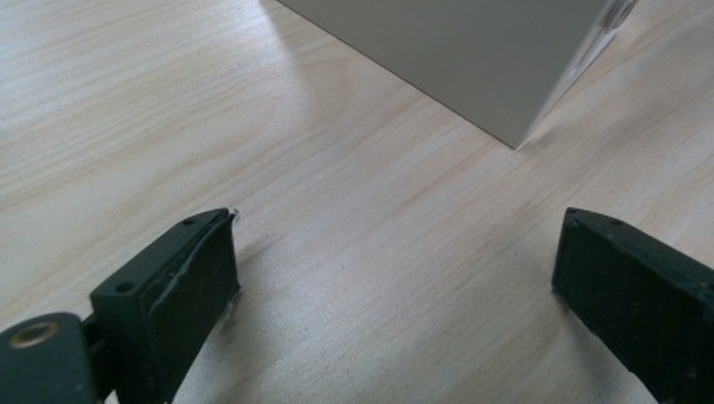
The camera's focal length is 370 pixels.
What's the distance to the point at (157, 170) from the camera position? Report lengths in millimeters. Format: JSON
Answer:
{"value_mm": 118}
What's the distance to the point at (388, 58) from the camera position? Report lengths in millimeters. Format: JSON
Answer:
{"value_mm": 134}
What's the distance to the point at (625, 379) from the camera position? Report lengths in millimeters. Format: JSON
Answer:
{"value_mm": 90}
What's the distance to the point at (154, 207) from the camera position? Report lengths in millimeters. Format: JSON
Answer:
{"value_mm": 112}
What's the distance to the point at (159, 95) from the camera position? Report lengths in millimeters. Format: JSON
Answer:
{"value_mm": 134}
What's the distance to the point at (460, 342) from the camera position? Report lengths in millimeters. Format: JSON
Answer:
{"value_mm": 94}
